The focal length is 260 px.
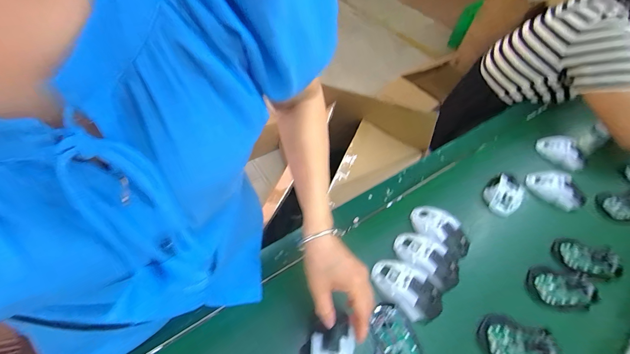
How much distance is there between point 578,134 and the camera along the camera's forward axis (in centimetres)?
68.7

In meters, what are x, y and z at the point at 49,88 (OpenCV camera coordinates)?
(-0.112, -0.038, 0.111)

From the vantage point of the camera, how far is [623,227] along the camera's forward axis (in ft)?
1.831

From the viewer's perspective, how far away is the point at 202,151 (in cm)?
17.7

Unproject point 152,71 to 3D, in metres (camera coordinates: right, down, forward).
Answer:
(-0.087, -0.056, 0.141)

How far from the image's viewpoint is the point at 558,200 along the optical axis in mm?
561

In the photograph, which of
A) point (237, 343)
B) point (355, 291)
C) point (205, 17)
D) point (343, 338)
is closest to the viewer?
point (205, 17)

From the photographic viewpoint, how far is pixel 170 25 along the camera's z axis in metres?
0.137

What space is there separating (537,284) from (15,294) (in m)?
0.644

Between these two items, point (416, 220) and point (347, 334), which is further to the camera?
point (416, 220)

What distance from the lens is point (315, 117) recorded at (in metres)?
0.354

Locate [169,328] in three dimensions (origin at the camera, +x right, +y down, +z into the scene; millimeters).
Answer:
(-210, 220, 384)

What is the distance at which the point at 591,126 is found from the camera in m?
0.676

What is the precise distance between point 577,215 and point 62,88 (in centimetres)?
83.0

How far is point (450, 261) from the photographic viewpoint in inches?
17.78

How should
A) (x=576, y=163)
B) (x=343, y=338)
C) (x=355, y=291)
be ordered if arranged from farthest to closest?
(x=576, y=163) > (x=343, y=338) > (x=355, y=291)

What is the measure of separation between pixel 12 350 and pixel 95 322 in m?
0.546

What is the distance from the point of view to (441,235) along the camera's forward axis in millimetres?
476

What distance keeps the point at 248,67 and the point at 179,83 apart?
49 millimetres

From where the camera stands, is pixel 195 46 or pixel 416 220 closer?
pixel 195 46

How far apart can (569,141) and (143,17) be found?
0.868 metres

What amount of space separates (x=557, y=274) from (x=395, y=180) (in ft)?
1.074

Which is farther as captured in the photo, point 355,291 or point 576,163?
point 576,163
